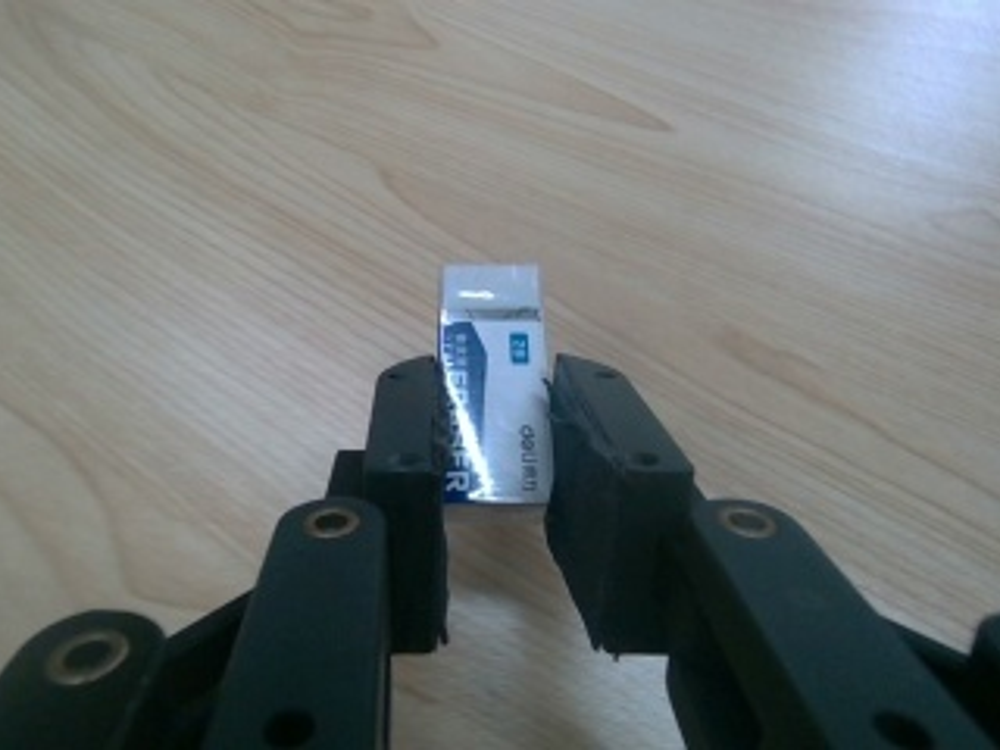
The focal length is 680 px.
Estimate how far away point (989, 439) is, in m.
0.130
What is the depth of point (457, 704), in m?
0.114
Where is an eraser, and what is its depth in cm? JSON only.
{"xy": [489, 395], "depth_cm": 9.6}
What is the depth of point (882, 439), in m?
0.131
